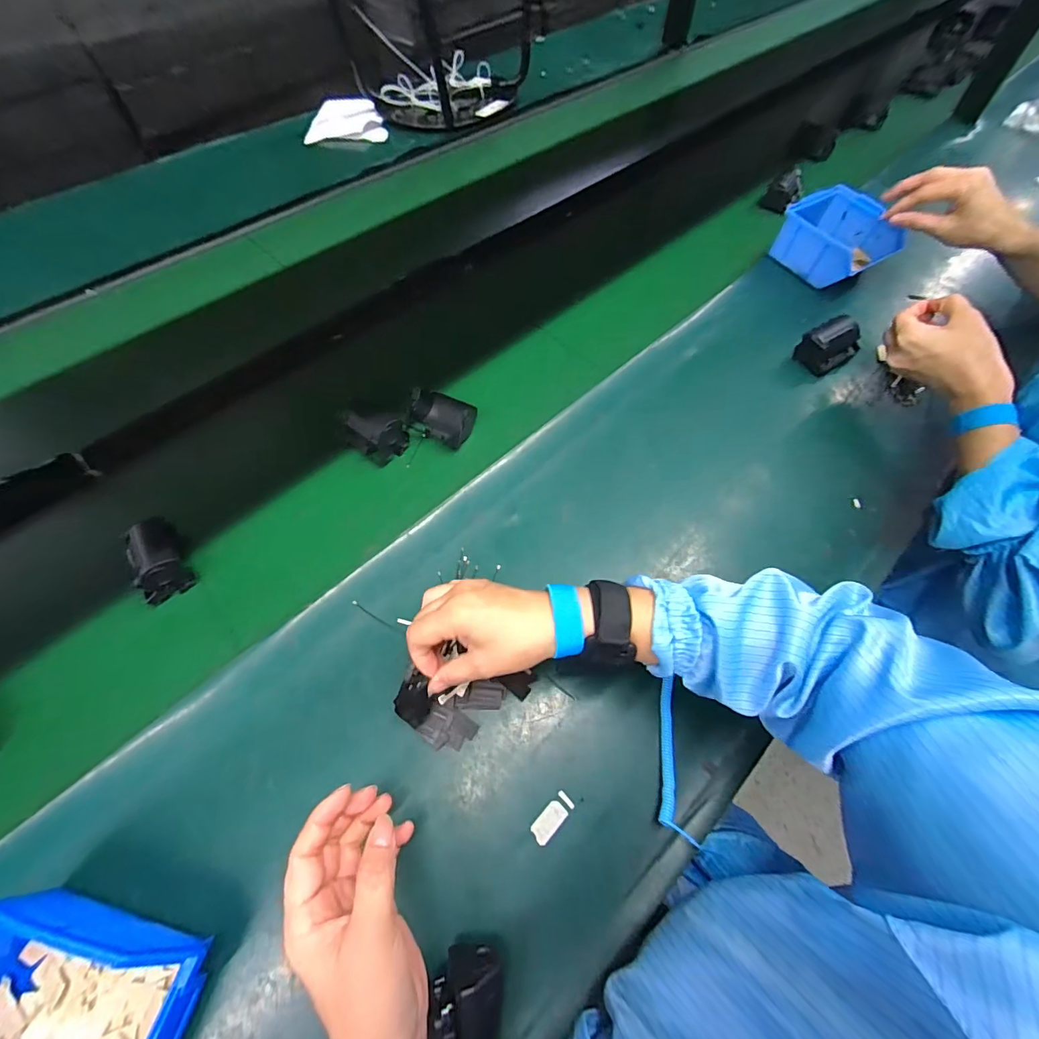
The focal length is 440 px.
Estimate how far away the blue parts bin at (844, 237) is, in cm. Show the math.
Endpoints: (780, 265), (883, 205)
True size ≈ 17.3 cm
Size in pixels = √((883 − 780)² + (265 − 205)²) = 119 px
Depth = focal length × true size ÷ size in pixels = 440 × 17.3 ÷ 119 = 64.0 cm
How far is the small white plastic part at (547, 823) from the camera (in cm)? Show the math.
Endpoints: (563, 805), (535, 840)
True size ≈ 3.4 cm
Size in pixels = √((563 − 535)² + (840 − 805)²) = 45 px
Depth = focal length × true size ÷ size in pixels = 440 × 3.4 ÷ 45 = 33.2 cm
